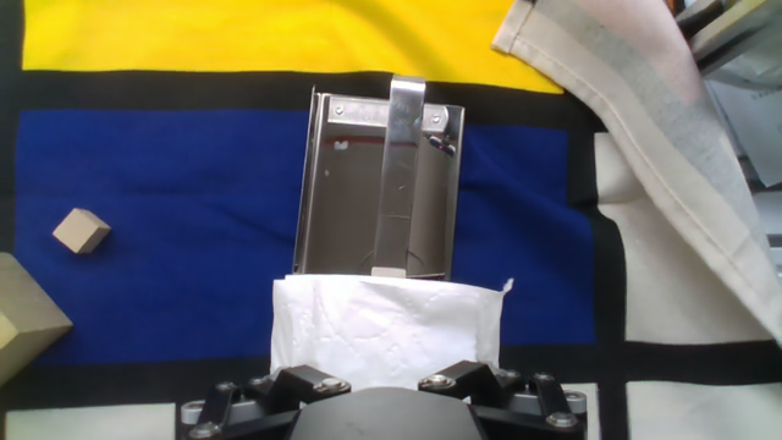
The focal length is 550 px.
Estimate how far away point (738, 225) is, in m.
0.325
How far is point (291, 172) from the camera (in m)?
0.362
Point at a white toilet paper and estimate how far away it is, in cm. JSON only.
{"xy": [441, 313], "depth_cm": 20.2}
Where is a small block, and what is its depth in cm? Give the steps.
Position in the image: (82, 230)
Edge pixels: (68, 246), (94, 216)
Apparent span = sqrt((94 - 68)^2 + (246 - 216)^2) = 40 px
True span ≈ 2.3 cm
Distance = focal length * true span / apparent span = 550 * 2.3 / 40 = 31.6 cm
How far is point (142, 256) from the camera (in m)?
0.347
